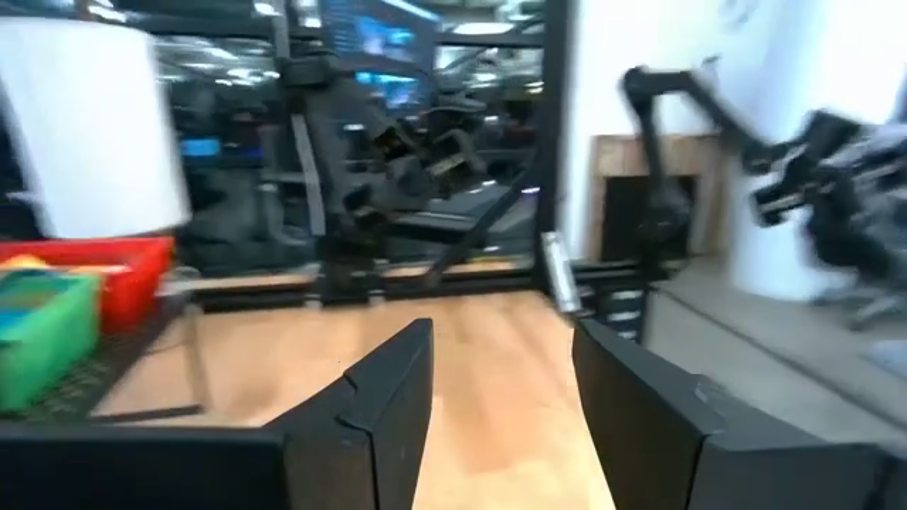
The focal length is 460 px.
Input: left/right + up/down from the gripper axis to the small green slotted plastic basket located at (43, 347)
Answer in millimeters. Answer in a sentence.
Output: To center the small green slotted plastic basket located at (43, 347) on the tool axis, the gripper moves 317 millimeters left and 120 millimeters down.
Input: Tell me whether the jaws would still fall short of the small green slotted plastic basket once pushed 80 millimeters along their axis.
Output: yes
